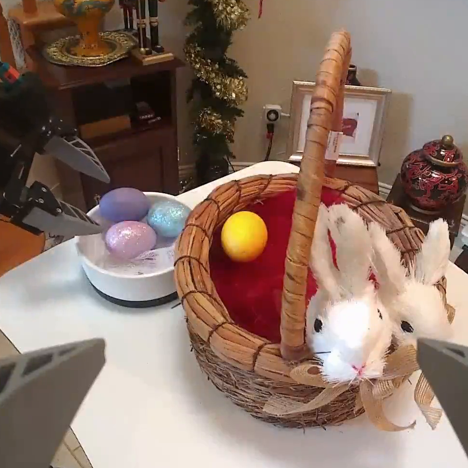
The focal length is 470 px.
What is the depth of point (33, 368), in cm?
8.5
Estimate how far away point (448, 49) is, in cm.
142.6
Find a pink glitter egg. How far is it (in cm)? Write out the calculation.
Position in the image: (127, 239)
Edge pixels: (107, 248), (151, 227)
Apparent size = √((151 − 107)² + (248 − 227)²) = 49 px
True size ≈ 5.1 cm
Depth = focal length × true size ÷ apparent size = 470 × 5.1 ÷ 49 = 48.9 cm
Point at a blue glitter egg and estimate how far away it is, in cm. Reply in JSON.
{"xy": [165, 215], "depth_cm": 51.3}
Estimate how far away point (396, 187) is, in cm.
155.1
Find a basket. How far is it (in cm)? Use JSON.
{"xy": [251, 367], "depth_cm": 31.2}
